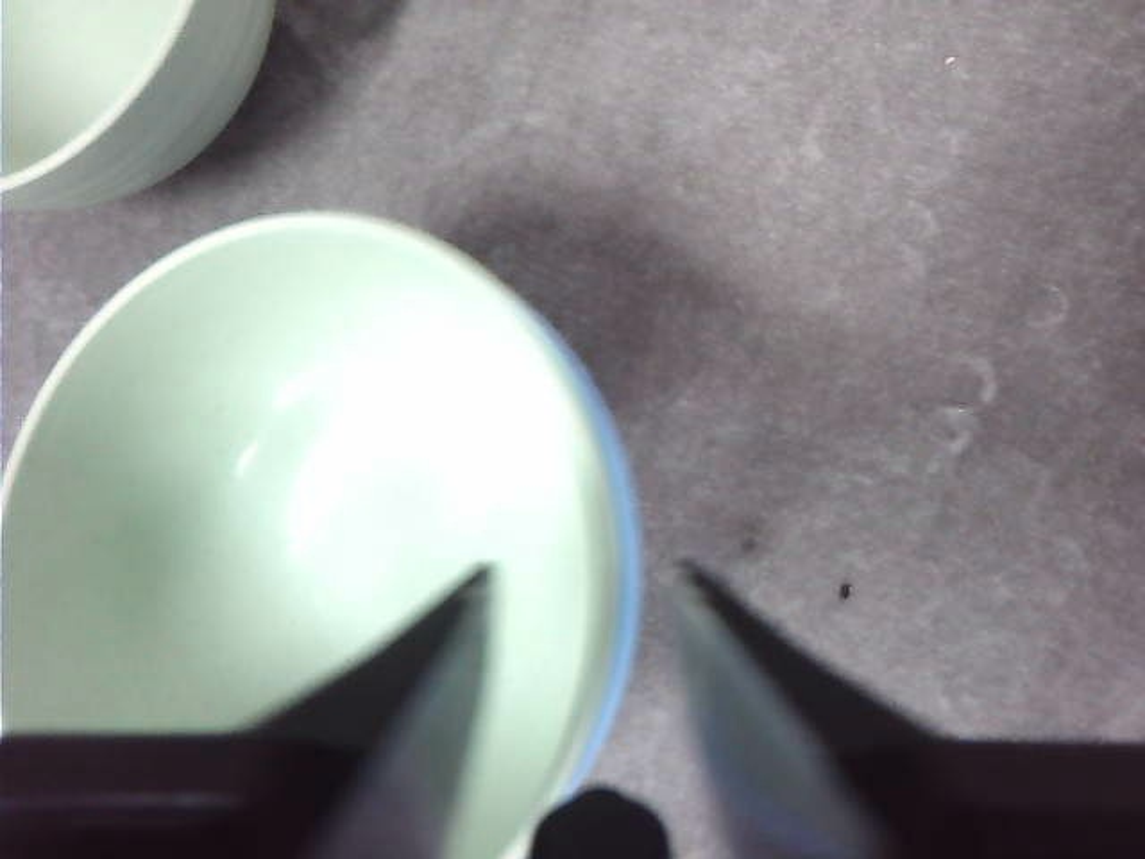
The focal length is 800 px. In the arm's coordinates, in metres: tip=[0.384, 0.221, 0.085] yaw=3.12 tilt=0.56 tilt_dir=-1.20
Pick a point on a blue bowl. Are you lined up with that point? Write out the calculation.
Blue bowl: at (628, 521)
Spot straight below the gripper: (618, 576)
Offset right in the image ≈ 0.003 m
Offset up in the image ≈ 0.011 m
Image right, in the arm's axes = (cos(yaw), sin(yaw)) = (cos(3.12), sin(3.12)) = (-1.000, 0.022)
Image up, in the arm's axes = (-sin(yaw), cos(yaw)) = (-0.022, -1.000)
Move = offset right × image right + offset up × image up = 0.003 × (-1.000, 0.022) + 0.011 × (-0.022, -1.000) = (-0.003, -0.011) m
New position = tip + move = (0.384, 0.221) + (-0.003, -0.011) = (0.381, 0.210) m
Distance to move = √((-0.003)² + (-0.011)²) = 0.011 m
Lined up (within 0.02 m)? 0.011 < 0.02, so yes
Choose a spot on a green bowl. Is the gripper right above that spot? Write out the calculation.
Green bowl: at (303, 501)
Spot straight below the gripper: (618, 576)
Offset right in the image ≈ -0.091 m
Offset up in the image ≈ 0.017 m
Image right, in the arm's axes = (cos(yaw), sin(yaw)) = (cos(3.12), sin(3.12)) = (-1.000, 0.022)
Image up, in the arm's axes = (-sin(yaw), cos(yaw)) = (-0.022, -1.000)
Move = offset right × image right + offset up × image up = -0.091 × (-1.000, 0.022) + 0.017 × (-0.022, -1.000) = (0.091, -0.019) m
New position = tip + move = (0.384, 0.221) + (0.091, -0.019) = (0.475, 0.202) m
Distance to move = √(0.091² + (-0.019)²) = 0.093 m
Lined up (within 0.02 m)? 0.093 ≥ 0.02, so no
